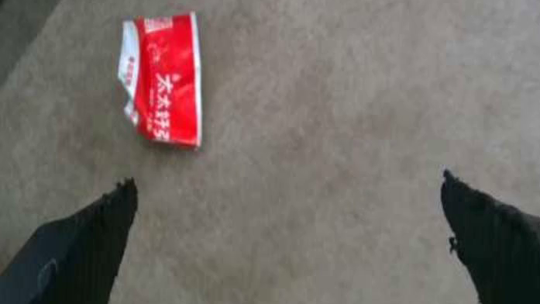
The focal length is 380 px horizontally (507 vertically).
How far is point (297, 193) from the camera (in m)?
0.423
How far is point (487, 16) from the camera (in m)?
0.419
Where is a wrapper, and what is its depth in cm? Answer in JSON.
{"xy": [161, 80], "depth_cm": 48.9}
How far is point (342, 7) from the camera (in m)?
0.473
